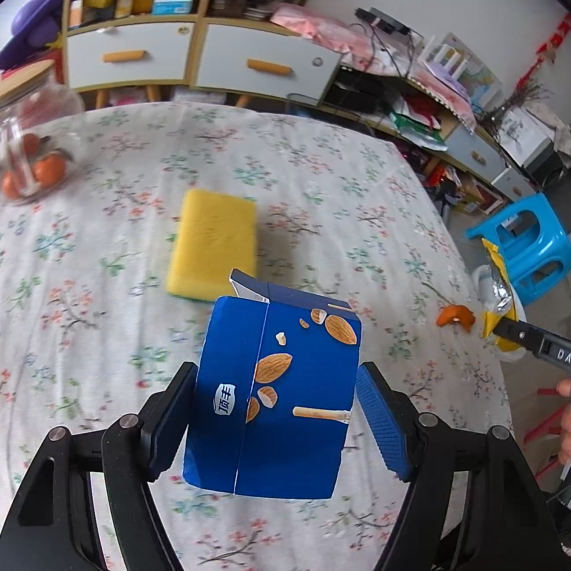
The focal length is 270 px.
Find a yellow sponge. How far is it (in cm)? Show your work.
Position in the image: (216, 240)
Endpoints: (177, 240), (255, 255)
Span in pixels = sqrt((255 - 177)**2 + (255 - 240)**2) = 79 px
True span ~ 5.6 cm
Depth = focal length * true span / span in pixels = 270 * 5.6 / 79 = 19.1 cm
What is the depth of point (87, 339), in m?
0.151
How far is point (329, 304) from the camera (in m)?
0.126
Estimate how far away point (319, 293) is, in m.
0.231
